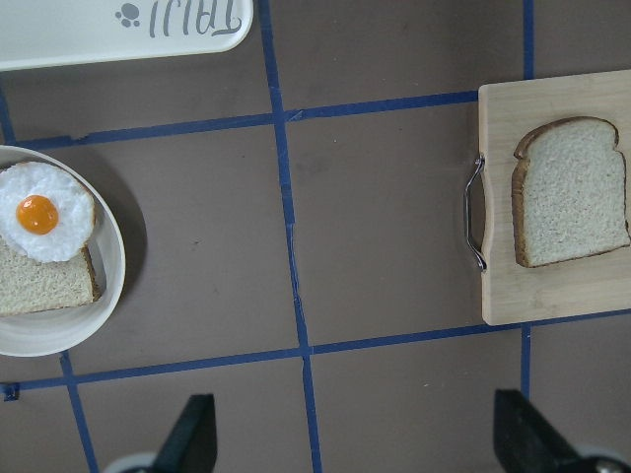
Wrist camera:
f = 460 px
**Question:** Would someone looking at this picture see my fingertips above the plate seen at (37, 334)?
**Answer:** No.

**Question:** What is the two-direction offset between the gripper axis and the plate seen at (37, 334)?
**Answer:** To center the plate seen at (37, 334) on the tool axis, the gripper moves 11 inches left and 3 inches down.

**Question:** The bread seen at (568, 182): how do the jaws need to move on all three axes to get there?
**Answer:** 9 inches right, 3 inches up and 11 inches forward from the fingertips.

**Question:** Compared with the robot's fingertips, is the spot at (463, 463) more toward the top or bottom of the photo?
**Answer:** The spot at (463, 463) is nearer the bottom of the photo than the robot's fingertips.

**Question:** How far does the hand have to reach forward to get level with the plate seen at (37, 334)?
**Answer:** Approx. 11 inches.

